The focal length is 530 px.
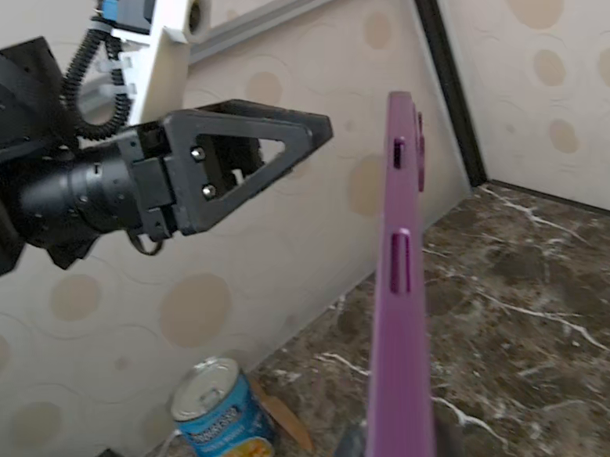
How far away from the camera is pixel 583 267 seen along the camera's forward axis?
674mm

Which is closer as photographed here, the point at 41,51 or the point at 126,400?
the point at 41,51

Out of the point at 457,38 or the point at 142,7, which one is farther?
the point at 457,38

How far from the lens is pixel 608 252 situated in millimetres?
673

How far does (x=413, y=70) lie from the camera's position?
900 millimetres

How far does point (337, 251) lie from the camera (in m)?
0.919

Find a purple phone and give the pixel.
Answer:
(400, 255)

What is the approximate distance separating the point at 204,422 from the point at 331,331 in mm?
245

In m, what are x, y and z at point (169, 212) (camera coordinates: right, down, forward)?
(-0.075, -0.011, 0.324)

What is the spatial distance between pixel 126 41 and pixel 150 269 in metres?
0.495

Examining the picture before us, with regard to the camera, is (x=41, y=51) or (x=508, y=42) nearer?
(x=41, y=51)

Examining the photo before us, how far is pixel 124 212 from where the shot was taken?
0.355 m

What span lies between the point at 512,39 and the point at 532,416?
514mm

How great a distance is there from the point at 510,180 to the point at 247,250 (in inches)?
19.41

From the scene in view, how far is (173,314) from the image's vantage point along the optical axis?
2.701 ft

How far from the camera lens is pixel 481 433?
56.3cm

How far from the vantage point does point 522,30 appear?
28.86 inches

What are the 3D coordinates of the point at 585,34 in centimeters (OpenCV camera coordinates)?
(38.6, -24.8, 64.2)
